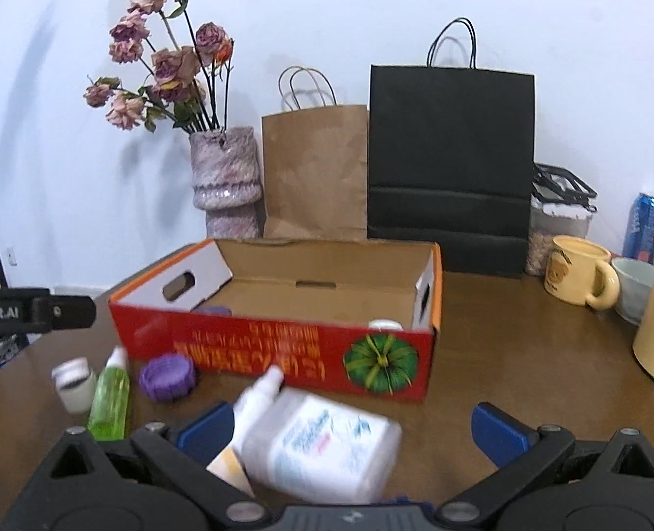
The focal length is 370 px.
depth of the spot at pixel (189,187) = 79cm.
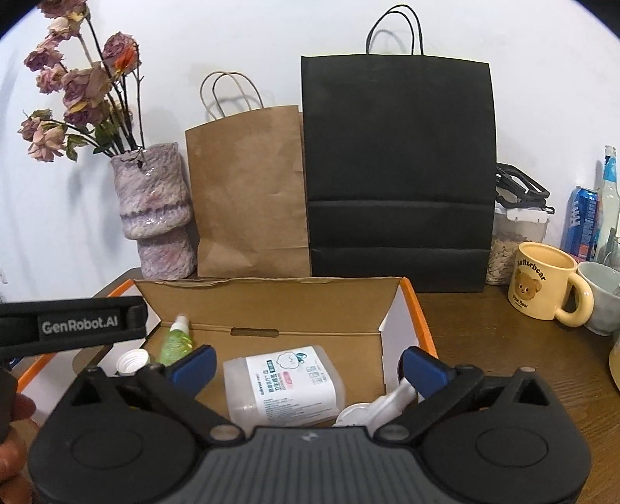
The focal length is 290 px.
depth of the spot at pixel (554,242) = 43cm.
